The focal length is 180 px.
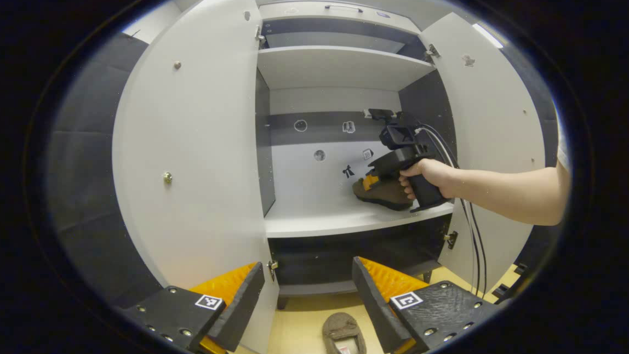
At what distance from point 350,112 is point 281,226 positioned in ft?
1.490

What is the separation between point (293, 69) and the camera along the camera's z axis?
0.400 metres

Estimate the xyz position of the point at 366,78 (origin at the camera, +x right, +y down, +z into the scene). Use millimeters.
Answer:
(173, -358, 464)

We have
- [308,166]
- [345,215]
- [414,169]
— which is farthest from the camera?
[308,166]

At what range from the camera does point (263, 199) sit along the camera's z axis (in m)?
0.417

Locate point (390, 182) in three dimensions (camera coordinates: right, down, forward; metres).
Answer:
(0.176, 0.014, 0.376)

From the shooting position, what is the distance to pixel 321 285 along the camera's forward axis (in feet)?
1.167

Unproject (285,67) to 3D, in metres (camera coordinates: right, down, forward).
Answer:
(-0.073, -0.340, 0.387)

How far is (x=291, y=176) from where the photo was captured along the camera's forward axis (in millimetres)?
551

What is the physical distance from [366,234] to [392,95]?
1.921 feet

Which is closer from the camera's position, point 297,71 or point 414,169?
point 414,169

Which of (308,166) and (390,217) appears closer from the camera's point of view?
(390,217)

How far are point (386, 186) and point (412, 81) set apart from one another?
1.396 feet

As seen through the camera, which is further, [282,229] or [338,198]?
[338,198]

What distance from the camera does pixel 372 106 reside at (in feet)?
1.787

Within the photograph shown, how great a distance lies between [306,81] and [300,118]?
14.2 cm

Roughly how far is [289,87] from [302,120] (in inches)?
5.78

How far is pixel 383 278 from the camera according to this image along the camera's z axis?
3.94 inches

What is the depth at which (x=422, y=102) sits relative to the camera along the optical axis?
433 mm

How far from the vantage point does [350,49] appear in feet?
1.025

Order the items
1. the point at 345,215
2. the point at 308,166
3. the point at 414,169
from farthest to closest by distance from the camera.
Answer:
the point at 308,166, the point at 345,215, the point at 414,169

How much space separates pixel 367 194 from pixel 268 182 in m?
0.275

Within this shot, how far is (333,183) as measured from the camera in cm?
56.2
